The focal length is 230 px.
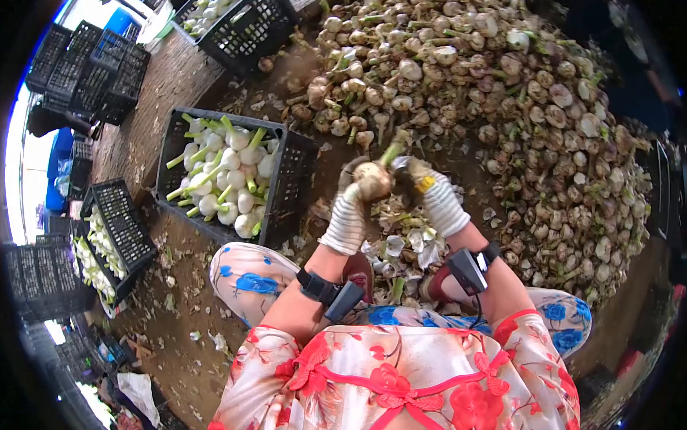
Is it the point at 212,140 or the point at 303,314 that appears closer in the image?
the point at 303,314

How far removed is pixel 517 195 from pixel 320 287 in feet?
1.923

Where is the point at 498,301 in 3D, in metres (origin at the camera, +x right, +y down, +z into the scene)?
(0.235, 0.134, 0.270)

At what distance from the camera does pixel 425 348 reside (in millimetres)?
217

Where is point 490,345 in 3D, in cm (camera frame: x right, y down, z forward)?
(17.3, 15.8, 19.8)

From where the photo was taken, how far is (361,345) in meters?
0.222

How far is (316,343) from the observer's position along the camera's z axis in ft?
0.797

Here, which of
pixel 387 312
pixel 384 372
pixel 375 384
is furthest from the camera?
pixel 387 312

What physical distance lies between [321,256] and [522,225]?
23.66 inches

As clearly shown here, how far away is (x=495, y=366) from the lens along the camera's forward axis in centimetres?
16.0

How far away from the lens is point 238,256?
360 millimetres

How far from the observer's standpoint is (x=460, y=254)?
0.909 feet

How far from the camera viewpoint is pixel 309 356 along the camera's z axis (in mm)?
213

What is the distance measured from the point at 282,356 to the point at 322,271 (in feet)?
0.449

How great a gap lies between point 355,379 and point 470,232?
0.255m

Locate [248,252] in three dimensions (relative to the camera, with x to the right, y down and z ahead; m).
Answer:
(-0.166, 0.066, 0.373)

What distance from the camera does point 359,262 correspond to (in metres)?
0.598

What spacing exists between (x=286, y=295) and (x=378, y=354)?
168 mm

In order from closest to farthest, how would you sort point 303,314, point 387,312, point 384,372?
point 384,372
point 303,314
point 387,312

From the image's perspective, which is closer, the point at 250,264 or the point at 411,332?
the point at 411,332

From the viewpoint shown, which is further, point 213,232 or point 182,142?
point 182,142

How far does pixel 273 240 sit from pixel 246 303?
8.74 inches

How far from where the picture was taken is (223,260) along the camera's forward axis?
34.9 cm
